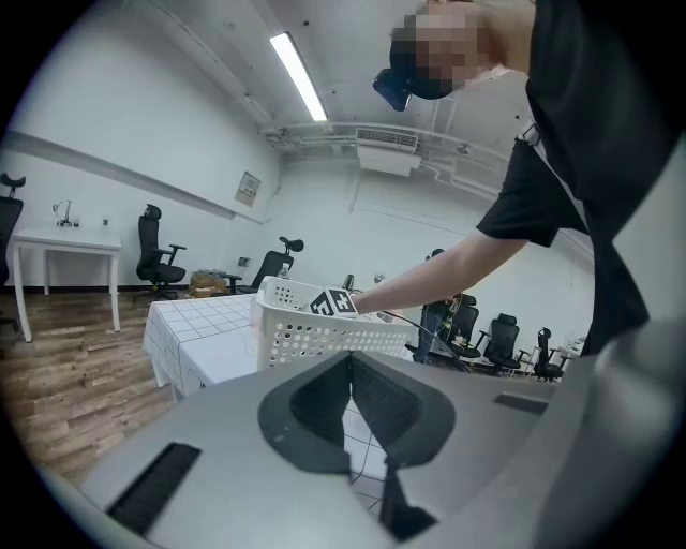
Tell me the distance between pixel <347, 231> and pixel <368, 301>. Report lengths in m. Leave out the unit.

2.57

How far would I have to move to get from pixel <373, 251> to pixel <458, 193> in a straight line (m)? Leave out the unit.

1.88

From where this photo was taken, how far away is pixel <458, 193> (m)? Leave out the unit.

2.36

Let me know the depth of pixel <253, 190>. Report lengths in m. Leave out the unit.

2.68

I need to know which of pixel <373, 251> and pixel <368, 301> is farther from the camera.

pixel <373, 251>

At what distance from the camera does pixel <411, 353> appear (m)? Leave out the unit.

0.66

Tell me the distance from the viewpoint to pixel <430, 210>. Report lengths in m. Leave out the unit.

2.48

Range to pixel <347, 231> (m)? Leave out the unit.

2.79

